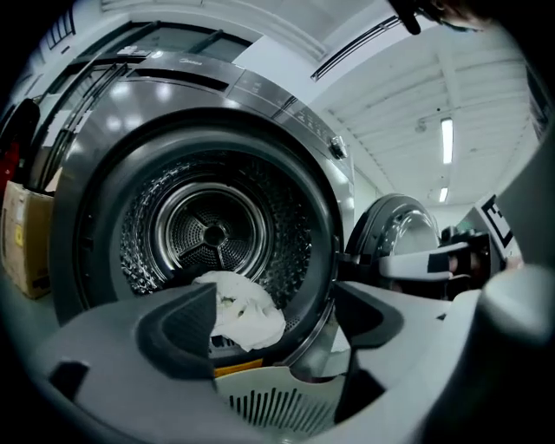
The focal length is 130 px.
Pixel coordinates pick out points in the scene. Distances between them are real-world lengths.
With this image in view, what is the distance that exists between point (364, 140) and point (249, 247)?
9.793ft

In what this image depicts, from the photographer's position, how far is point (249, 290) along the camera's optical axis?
0.948 feet

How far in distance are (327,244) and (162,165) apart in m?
0.32

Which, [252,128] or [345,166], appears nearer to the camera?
[252,128]

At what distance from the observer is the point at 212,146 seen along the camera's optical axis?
0.16 metres

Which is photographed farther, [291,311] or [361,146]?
[361,146]

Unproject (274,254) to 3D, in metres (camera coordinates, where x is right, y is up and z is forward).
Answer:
(-0.021, -0.165, 0.630)

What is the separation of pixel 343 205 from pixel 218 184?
521 millimetres

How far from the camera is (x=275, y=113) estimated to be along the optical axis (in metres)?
0.19

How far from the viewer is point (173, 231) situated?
47.2 cm

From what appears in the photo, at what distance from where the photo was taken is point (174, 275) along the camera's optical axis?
0.42 meters

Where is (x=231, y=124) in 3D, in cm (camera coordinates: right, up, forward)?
(-7.1, 14.5, 16.3)

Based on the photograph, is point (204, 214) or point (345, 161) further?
point (204, 214)

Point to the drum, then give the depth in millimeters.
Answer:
(212,234), 561 millimeters

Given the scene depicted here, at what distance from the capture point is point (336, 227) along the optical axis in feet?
0.95

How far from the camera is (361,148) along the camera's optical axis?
2283 mm

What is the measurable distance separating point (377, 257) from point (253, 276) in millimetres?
543

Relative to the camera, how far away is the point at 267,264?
63.6cm
